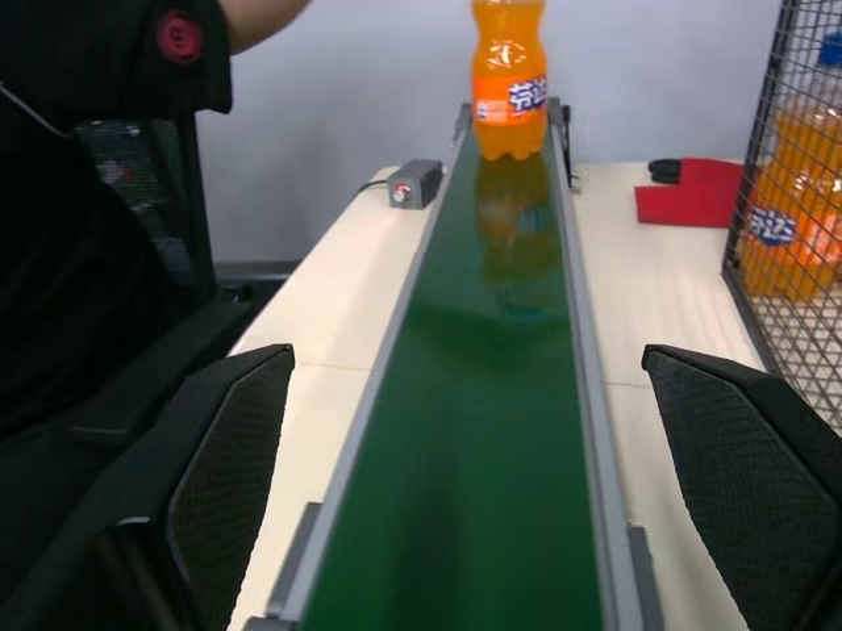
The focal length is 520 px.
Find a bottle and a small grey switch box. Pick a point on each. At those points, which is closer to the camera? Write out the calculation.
Bottle: pixel (511, 79), depth ≈ 41.3 cm
Small grey switch box: pixel (413, 183), depth ≈ 55.1 cm
Compare the depths: 41.3 < 55.1
Closer to the camera: bottle
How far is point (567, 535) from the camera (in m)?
0.149
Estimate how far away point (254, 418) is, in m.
0.081
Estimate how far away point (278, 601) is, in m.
0.142
